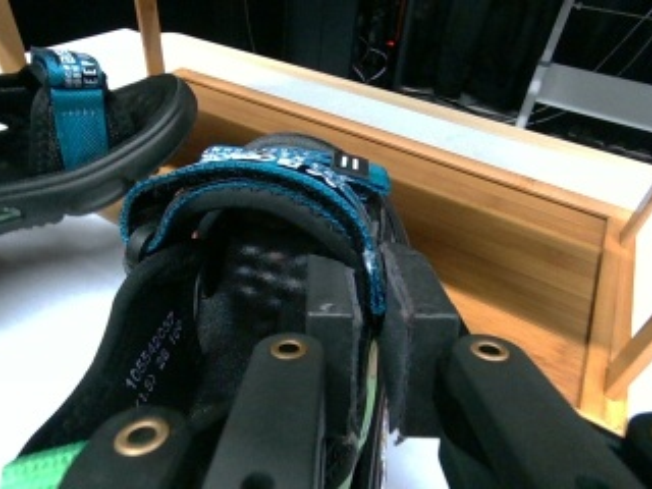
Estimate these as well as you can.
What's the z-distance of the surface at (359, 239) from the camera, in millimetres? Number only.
95
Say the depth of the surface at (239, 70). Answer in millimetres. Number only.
531
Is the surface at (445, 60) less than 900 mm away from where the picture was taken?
Nope
